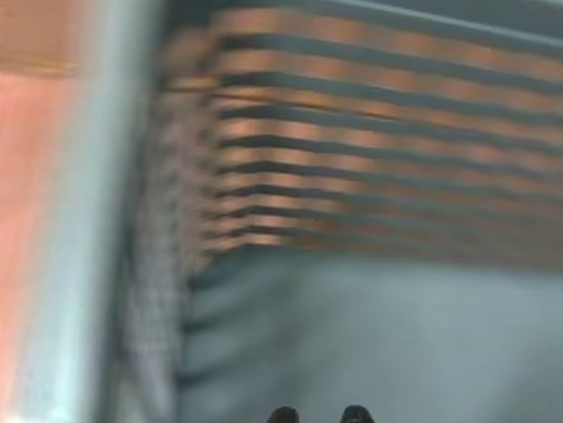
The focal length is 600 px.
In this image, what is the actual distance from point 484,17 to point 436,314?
246 millimetres

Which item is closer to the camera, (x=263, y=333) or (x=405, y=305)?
(x=263, y=333)

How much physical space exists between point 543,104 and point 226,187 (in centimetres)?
17.7

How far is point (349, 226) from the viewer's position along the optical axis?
399 mm

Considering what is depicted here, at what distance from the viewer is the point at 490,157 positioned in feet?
1.117

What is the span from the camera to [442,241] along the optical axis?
419 millimetres

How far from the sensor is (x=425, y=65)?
275 mm

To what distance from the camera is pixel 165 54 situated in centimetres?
20.3

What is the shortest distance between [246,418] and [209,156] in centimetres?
17.3

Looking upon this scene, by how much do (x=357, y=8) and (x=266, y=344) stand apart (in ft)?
0.774

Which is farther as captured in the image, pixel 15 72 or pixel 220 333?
pixel 15 72

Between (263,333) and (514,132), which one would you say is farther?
(263,333)

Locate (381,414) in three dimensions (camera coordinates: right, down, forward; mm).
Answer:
(67, 135, 392)

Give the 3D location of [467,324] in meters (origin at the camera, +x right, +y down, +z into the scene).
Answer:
(0.140, 0.084, 0.438)

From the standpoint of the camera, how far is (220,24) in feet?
0.800

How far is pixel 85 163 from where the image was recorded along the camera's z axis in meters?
0.157

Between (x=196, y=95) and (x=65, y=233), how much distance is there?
12.9 cm

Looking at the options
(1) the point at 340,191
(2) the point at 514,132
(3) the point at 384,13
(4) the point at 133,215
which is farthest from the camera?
(1) the point at 340,191

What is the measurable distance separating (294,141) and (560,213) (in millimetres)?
197

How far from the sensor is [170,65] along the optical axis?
0.706ft

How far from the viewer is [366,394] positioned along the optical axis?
397 millimetres

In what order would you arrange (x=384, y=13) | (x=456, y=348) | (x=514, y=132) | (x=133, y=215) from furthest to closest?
(x=456, y=348)
(x=514, y=132)
(x=384, y=13)
(x=133, y=215)

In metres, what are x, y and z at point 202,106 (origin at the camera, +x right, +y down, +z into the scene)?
(-0.035, -0.047, 0.275)
